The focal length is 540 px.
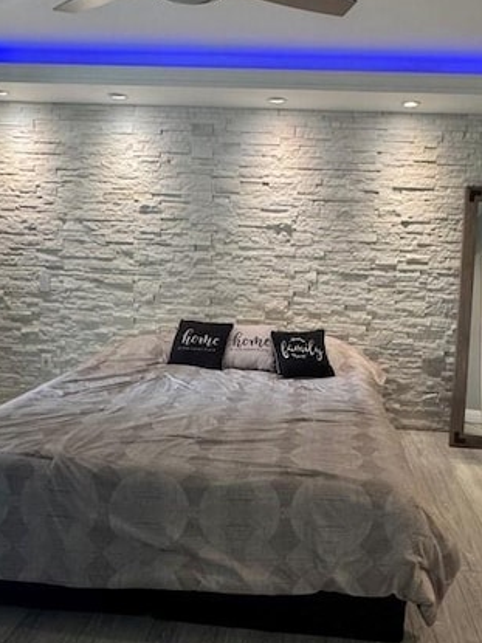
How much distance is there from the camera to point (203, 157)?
410 cm

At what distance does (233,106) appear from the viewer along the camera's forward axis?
3.99m

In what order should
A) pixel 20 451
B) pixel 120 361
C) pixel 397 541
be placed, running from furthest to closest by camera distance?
pixel 120 361
pixel 20 451
pixel 397 541

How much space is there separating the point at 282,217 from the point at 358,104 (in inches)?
37.4

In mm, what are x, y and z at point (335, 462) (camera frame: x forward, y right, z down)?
(2091, 378, 551)

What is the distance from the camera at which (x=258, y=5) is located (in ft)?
8.93

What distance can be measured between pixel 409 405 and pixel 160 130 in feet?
9.24

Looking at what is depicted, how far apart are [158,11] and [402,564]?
2.85 metres

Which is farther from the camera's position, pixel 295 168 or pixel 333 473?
pixel 295 168

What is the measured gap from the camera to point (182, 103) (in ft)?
13.1

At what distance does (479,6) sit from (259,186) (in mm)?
1889

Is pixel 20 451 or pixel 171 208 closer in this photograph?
pixel 20 451

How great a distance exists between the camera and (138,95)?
3.82 meters

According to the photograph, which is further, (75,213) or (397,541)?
(75,213)

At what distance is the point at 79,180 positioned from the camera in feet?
14.0

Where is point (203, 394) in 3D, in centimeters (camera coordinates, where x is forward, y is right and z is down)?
(308, -19, 41)

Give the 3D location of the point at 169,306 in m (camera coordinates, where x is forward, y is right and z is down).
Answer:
(4.27, -0.53, -0.12)

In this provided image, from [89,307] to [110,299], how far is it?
0.19 metres

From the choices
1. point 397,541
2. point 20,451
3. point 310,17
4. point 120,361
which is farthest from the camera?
point 120,361

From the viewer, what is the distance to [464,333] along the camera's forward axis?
12.9ft

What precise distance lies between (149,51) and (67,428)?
2485mm

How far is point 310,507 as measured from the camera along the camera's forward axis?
1921 mm

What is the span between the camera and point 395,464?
211 cm
